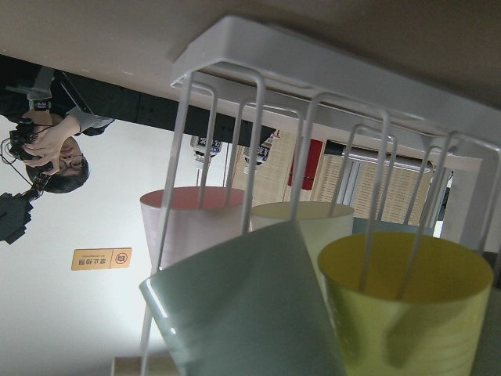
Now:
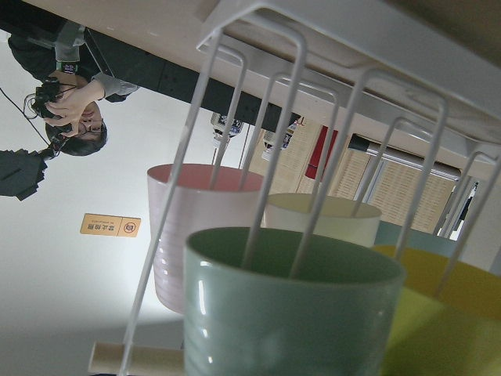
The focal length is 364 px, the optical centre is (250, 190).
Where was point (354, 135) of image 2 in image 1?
[328, 141]
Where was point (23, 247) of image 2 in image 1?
[15, 292]
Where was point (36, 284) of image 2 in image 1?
[32, 329]
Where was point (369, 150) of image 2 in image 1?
[344, 154]
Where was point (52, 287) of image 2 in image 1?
[49, 330]
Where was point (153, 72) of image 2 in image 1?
[129, 105]
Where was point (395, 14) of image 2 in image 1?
[323, 54]
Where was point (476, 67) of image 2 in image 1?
[396, 85]
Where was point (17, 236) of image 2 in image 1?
[7, 282]
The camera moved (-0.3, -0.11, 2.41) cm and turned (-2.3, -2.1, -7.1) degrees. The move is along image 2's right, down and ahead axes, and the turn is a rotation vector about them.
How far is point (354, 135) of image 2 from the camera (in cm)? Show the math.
Same point in image 1: (328, 141)
Lens distortion: small
Corrected for the turn = (328, 141) rotated by (2.3, 2.1, 7.1) degrees = (349, 137)
Parallax in x = 349 - 354 = -5 px, too small to triangulate
Depth ≈ 69.2 cm
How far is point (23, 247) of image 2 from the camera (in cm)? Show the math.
Same point in image 1: (15, 292)
Lens distortion: small
Corrected for the turn = (15, 292) rotated by (2.3, 2.1, 7.1) degrees = (26, 246)
Parallax in x = 26 - 23 = 3 px, too small to triangulate
Depth ≈ 241.3 cm
